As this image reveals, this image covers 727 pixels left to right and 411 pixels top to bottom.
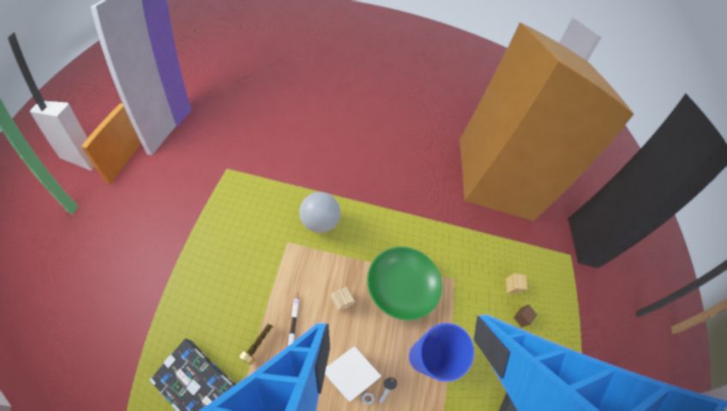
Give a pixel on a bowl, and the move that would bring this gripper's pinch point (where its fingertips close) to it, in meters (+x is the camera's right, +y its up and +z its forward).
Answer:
(404, 283), offset (0.048, -0.072, 0.322)

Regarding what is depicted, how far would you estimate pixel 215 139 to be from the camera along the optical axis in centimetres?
138.4

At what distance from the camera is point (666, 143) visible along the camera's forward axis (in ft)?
2.412

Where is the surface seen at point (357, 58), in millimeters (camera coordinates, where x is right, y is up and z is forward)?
(-49, 1282, 2159)

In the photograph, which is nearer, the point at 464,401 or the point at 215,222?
the point at 464,401

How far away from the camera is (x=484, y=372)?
0.359 metres

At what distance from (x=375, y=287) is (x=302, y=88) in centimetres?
171.1

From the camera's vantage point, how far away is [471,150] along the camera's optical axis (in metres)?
1.459

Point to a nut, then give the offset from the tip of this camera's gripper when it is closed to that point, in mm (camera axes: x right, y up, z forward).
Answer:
(371,398), offset (-6, -214, 210)

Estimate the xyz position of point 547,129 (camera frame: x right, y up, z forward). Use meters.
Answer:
(0.772, 0.319, 0.943)

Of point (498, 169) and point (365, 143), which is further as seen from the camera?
point (365, 143)

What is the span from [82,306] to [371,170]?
5.386ft

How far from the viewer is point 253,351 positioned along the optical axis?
12.54 inches

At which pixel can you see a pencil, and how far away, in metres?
[293, 319], 0.364 metres

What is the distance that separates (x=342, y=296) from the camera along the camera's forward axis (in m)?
0.379

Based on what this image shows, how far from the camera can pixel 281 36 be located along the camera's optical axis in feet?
7.452

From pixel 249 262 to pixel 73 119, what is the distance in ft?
5.267

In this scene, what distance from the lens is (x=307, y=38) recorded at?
7.507 feet

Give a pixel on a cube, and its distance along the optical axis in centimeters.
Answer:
(351, 373), 29.6 centimeters

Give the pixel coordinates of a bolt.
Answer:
[255, 345]

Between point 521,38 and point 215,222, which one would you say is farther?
point 521,38

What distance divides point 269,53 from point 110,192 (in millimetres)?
1683

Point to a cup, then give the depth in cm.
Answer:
(442,353), 36.6 cm
